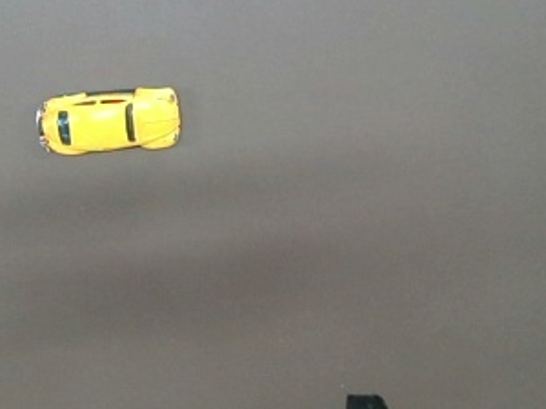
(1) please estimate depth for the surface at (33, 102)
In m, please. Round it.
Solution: 0.53 m
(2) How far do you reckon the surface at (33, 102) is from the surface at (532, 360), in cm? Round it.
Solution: 48 cm
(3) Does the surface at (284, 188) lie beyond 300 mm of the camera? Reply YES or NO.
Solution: YES
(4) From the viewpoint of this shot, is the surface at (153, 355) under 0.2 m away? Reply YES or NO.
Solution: NO
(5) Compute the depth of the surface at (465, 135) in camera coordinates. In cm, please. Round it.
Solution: 60 cm
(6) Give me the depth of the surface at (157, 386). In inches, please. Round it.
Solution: 24 in
